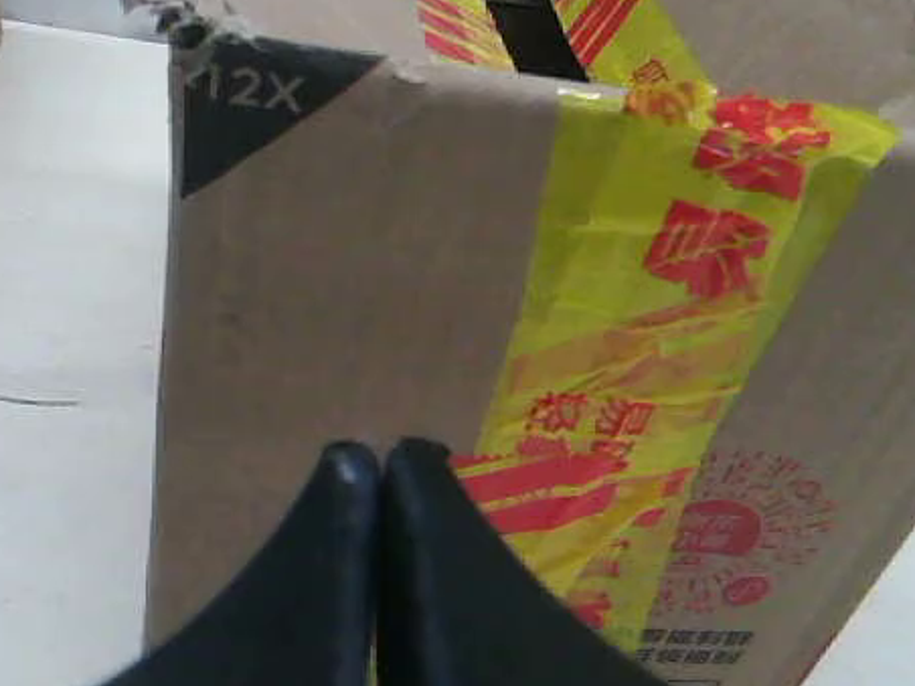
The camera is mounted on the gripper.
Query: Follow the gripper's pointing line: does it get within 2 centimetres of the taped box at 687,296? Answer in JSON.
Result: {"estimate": false}
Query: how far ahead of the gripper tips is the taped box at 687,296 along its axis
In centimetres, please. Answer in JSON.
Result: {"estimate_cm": 5.2}
